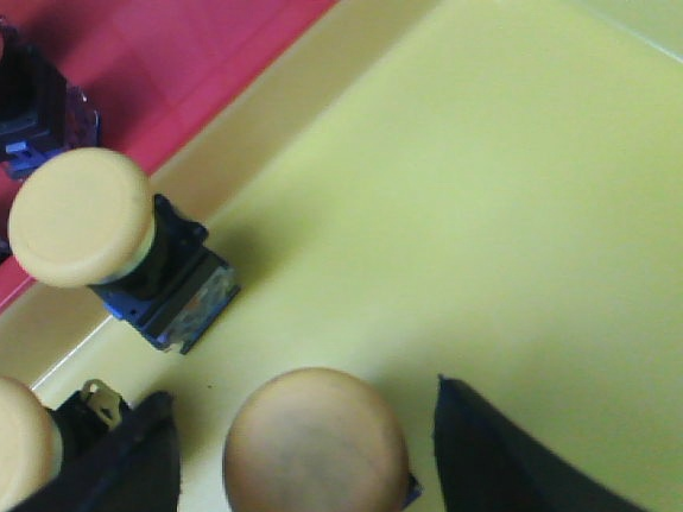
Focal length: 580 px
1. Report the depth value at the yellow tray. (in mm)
The camera sees the yellow tray at a depth of 215mm.
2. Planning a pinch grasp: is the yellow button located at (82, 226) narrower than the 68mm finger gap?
Yes.
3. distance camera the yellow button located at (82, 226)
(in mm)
From the lens, the yellow button located at (82, 226) is about 146mm away.
